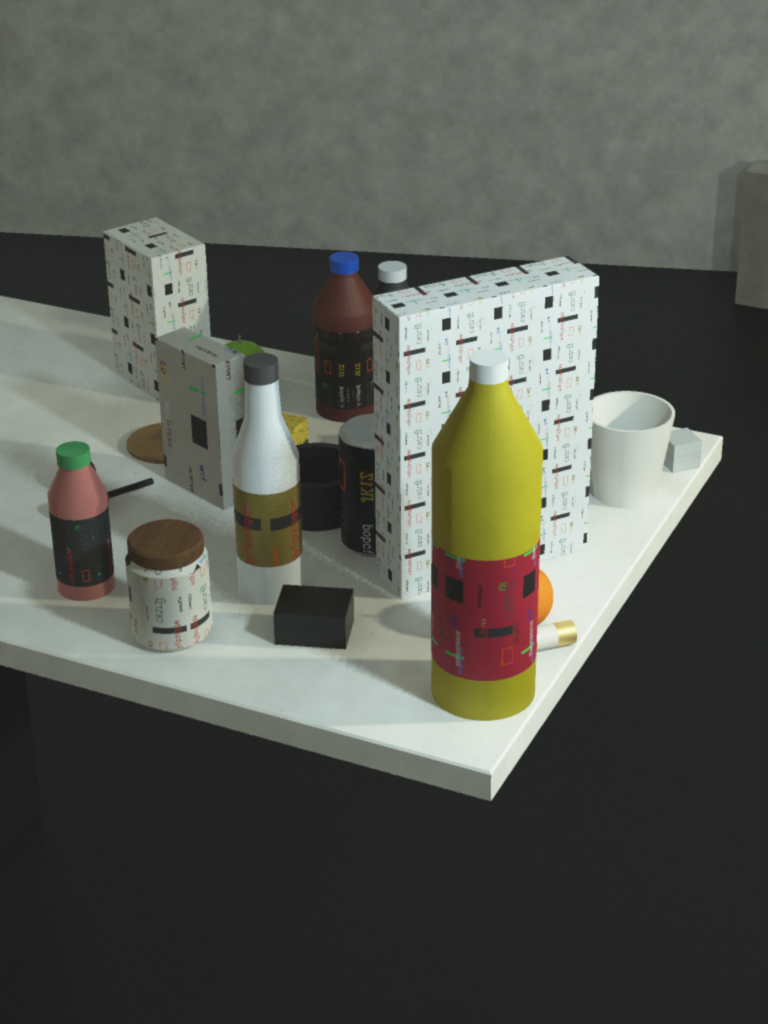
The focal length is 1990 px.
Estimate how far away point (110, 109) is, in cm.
455.7
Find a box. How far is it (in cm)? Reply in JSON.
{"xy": [436, 375], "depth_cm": 171.1}
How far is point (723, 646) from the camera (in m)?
3.182
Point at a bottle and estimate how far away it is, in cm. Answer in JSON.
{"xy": [80, 526], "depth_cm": 177.2}
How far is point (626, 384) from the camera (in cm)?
400.7
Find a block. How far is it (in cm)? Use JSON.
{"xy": [314, 616], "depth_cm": 172.4}
